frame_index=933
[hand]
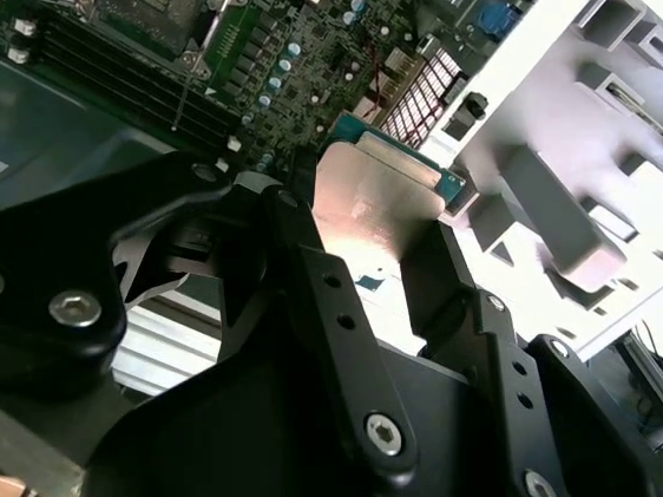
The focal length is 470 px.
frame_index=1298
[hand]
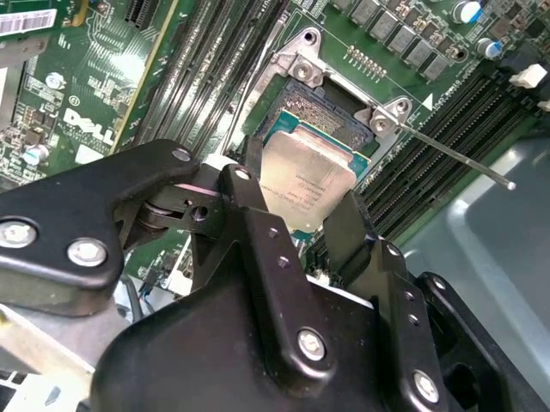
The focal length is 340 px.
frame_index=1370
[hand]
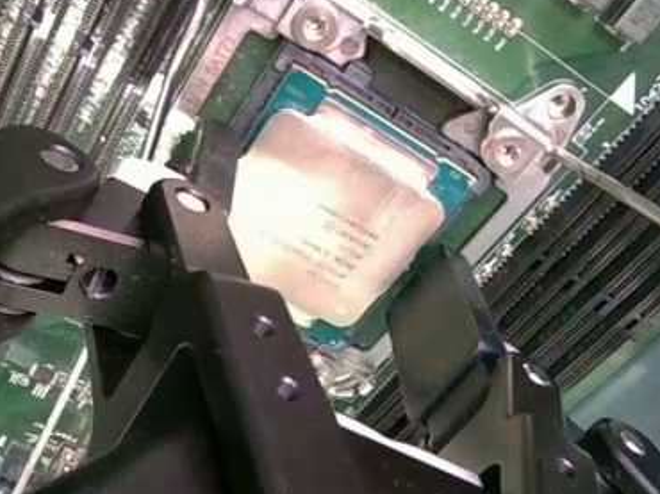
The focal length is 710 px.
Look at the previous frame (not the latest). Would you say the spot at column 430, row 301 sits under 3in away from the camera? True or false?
false
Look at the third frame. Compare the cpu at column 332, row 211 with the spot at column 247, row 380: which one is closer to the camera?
the spot at column 247, row 380
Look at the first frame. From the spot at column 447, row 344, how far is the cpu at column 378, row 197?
2in
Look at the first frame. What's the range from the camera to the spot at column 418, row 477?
3in
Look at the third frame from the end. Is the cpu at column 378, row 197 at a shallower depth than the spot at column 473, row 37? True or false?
true
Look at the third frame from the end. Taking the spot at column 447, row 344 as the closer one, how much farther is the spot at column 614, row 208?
11in
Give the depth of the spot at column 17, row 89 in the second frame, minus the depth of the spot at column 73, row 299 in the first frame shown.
4in
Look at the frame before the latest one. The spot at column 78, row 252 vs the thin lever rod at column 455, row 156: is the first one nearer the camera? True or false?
true
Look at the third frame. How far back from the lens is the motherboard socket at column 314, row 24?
5in
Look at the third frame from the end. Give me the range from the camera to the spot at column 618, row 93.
13in
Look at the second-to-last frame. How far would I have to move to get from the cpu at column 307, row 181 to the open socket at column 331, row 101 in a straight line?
2in
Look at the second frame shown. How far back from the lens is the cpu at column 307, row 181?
6in
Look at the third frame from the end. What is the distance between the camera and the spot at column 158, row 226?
4in
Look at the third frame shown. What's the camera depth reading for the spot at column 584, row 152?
6in
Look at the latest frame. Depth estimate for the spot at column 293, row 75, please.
5in
